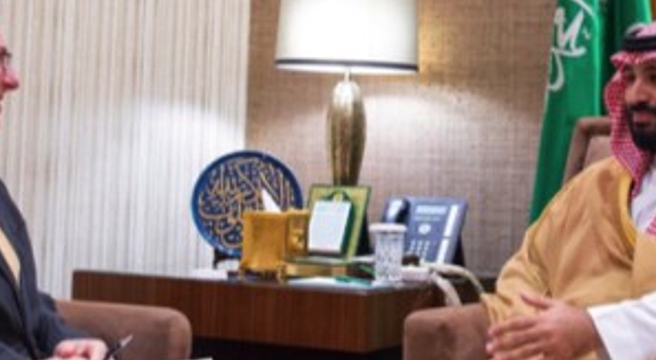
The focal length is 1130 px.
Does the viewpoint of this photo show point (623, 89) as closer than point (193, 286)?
Yes

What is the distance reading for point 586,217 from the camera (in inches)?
88.8

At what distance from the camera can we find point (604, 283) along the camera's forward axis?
2152mm

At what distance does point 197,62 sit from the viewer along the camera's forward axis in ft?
11.8

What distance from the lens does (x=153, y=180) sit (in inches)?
135

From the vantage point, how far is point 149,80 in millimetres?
3408

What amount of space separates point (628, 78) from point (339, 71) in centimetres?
127

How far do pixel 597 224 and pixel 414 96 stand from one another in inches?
54.1

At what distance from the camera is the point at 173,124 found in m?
3.51

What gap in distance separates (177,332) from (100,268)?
1.27 meters

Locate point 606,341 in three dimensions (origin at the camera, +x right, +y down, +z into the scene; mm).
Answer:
(461, 267, 1882)

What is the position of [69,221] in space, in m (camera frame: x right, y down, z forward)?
(-0.72, 0.12, 3.13)

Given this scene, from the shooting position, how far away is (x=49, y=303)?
6.67 ft

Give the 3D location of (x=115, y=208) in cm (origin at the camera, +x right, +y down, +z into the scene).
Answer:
(-62, 8, 329)

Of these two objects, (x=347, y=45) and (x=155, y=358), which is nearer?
(x=155, y=358)

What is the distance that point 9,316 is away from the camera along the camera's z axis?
1.75m

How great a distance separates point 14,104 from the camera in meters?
2.93

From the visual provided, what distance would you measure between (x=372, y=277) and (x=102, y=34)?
1059 mm

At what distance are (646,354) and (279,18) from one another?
75.7 inches

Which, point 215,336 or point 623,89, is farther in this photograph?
point 215,336

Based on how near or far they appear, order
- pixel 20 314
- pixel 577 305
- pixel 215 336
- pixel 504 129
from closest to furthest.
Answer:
pixel 20 314 < pixel 577 305 < pixel 215 336 < pixel 504 129

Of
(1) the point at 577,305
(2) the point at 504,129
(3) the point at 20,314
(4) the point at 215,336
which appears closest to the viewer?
(3) the point at 20,314

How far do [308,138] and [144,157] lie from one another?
58 cm
